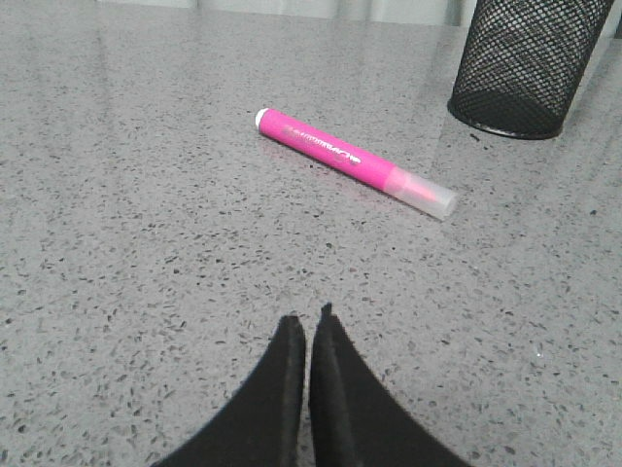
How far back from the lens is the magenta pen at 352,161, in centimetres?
26.1 centimetres.
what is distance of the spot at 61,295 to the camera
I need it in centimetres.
17.8 centimetres.
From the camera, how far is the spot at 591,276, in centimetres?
21.3 centimetres.
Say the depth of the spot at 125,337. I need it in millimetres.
165 millimetres.
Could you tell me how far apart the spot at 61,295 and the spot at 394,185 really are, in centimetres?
15.8 centimetres.
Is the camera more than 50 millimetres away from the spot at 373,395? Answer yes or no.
Yes.
